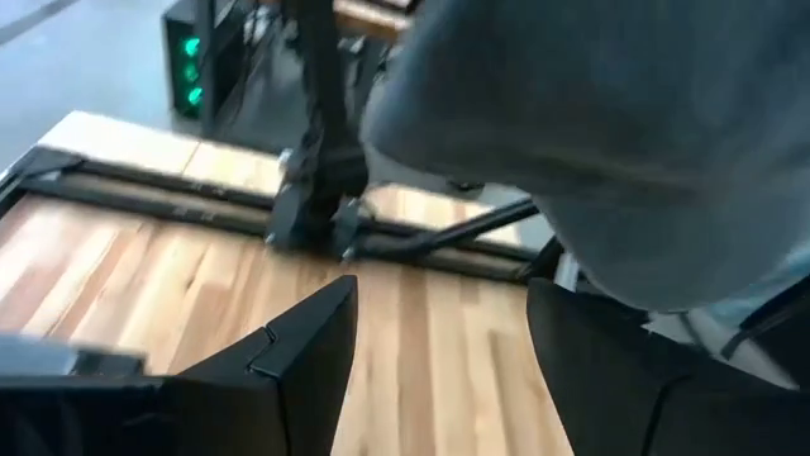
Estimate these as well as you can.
offset fingertips→the hat seen at [608, 127], gripper frame, all three axes
[A] left by 31 mm; up by 47 mm; back by 10 mm [B] right by 31 mm; up by 47 mm; back by 10 mm [C] left by 31 mm; down by 47 mm; back by 10 mm [D] right by 31 mm; down by 47 mm; back by 10 mm
=> B
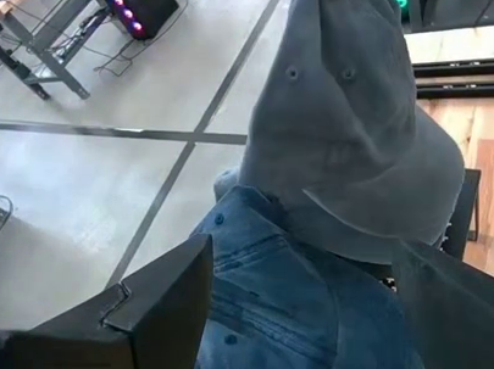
offset fingertips→the held grey hat seen at [353, 129], gripper frame, all three axes
[A] left by 41 mm; up by 8 mm; forward by 148 mm [B] right by 41 mm; up by 8 mm; forward by 148 mm
=> B
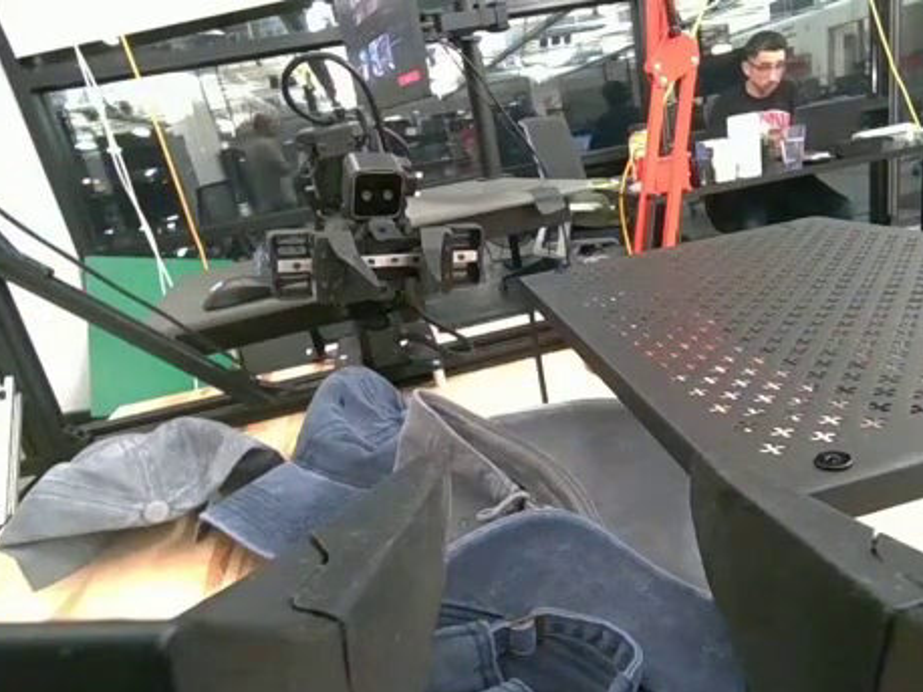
offset fingertips→the denim hat seen at [537, 604], gripper frame, all three axes
[A] left by 1 mm; down by 168 mm; forward by 164 mm [B] left by 1 mm; up by 168 mm; forward by 164 mm
=> A
